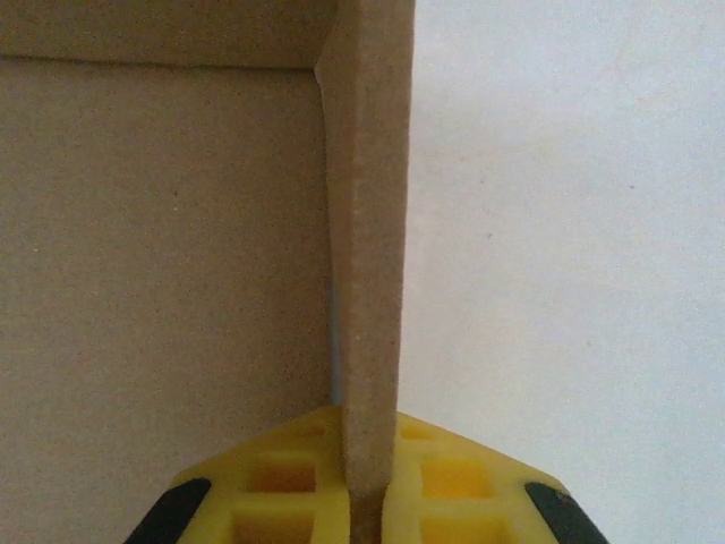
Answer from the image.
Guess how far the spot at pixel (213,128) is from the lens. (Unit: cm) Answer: Looks like 10.4 cm.
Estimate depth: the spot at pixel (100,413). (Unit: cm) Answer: I'd say 11.0 cm.
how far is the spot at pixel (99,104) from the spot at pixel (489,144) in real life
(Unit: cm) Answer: Estimated: 9.6 cm.
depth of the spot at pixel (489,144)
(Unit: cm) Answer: Looks like 11.9 cm.
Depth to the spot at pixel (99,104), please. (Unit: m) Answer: It's about 0.099 m away.
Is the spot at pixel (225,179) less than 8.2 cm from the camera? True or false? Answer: False.
